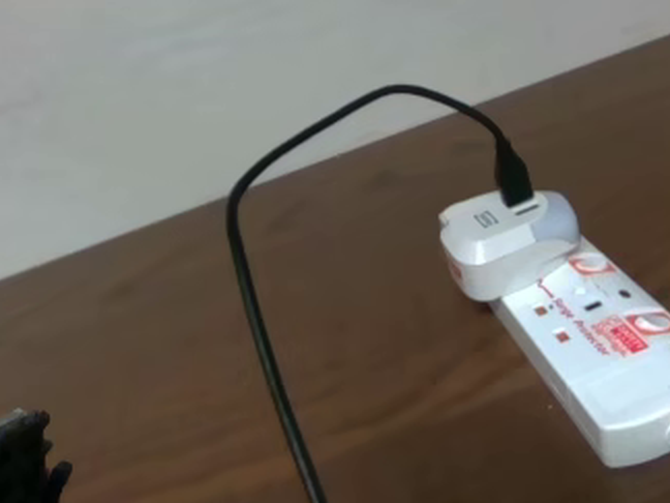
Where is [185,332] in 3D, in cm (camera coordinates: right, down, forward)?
(-10.2, 5.5, 46.9)

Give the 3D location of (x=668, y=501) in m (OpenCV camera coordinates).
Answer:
(0.129, 0.097, 0.256)

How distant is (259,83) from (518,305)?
0.344 meters

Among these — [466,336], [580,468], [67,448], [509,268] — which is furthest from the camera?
[67,448]

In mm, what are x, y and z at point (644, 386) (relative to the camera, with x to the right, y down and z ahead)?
(129, 56, 276)

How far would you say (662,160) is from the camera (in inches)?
17.83

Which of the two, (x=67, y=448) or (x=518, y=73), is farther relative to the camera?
(x=518, y=73)

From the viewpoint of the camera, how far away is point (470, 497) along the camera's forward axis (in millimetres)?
288

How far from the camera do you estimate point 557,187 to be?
0.467 m

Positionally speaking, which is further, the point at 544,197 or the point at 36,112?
the point at 36,112

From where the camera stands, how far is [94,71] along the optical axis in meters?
0.563

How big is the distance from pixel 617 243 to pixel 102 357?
34.9 centimetres

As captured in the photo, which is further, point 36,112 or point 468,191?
point 36,112

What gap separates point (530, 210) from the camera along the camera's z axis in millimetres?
346

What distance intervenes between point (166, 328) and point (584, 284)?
285 mm

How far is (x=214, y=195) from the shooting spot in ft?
2.077

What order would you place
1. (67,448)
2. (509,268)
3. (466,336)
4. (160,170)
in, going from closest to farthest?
(509,268) → (466,336) → (67,448) → (160,170)

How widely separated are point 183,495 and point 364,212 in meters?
0.258

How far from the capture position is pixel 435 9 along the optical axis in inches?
23.09

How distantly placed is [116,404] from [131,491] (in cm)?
7.8

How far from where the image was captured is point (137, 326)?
495 millimetres

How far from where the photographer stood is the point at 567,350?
0.307 metres

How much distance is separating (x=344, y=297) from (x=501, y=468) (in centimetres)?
17.4
